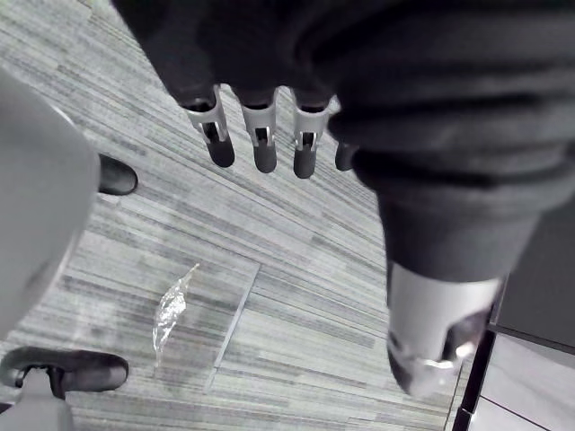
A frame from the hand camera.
- From where this photo was taken, how far away is pixel 437,259?
- 5.8 centimetres.
- Which sits closer to the camera, pixel 195,109 or pixel 49,80, in this frame?
- Pixel 195,109.
- Which is the closer of the two, pixel 499,417 or pixel 538,306?
- Pixel 538,306.
- How far back from the lens is pixel 494,321?
- 66.1 centimetres.
- In this picture, how far from the camera is pixel 225,411?
- 57.7 centimetres.
